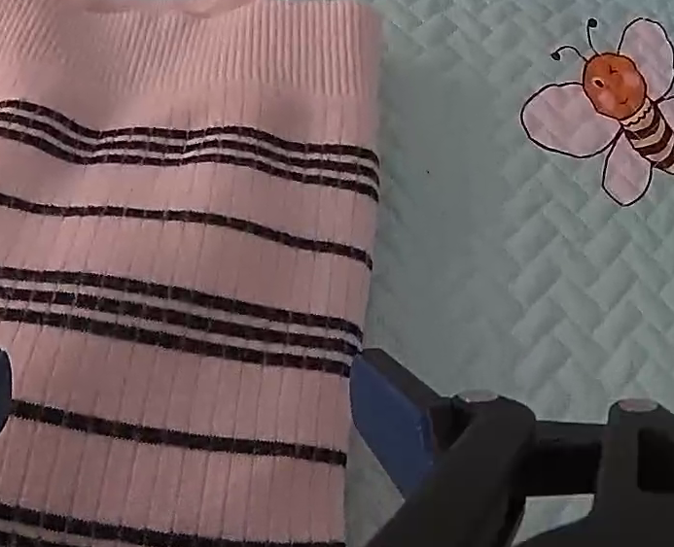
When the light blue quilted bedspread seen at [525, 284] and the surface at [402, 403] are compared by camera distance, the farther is the light blue quilted bedspread seen at [525, 284].
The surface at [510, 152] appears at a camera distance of 0.36 meters.
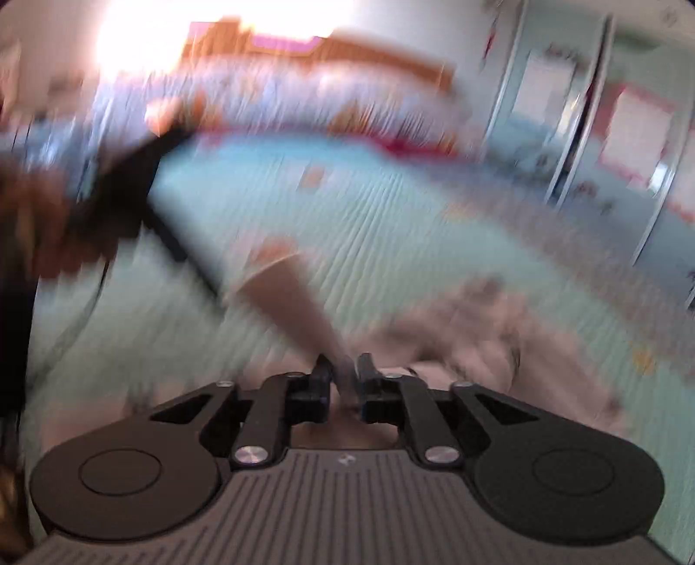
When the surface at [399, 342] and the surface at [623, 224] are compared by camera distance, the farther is the surface at [623, 224].
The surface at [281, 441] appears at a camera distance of 0.06 meters.
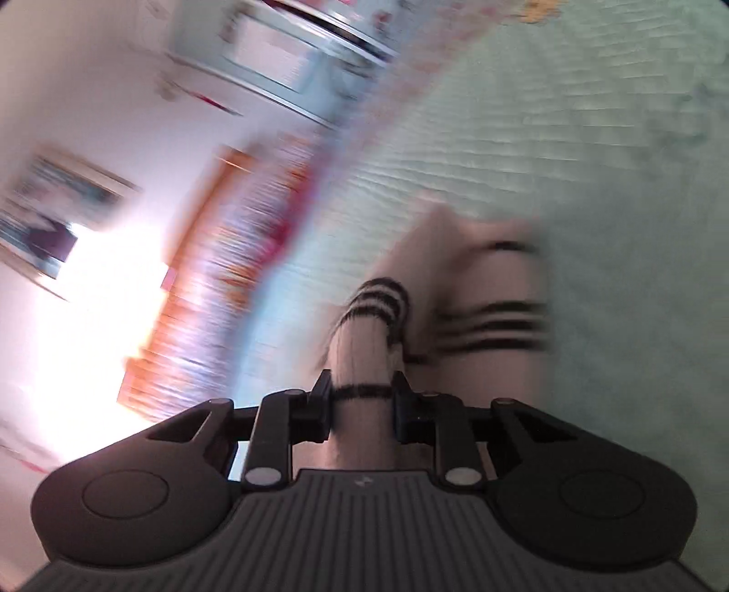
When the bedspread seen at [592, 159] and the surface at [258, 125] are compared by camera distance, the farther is the surface at [258, 125].
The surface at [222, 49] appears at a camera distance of 1.77 meters.
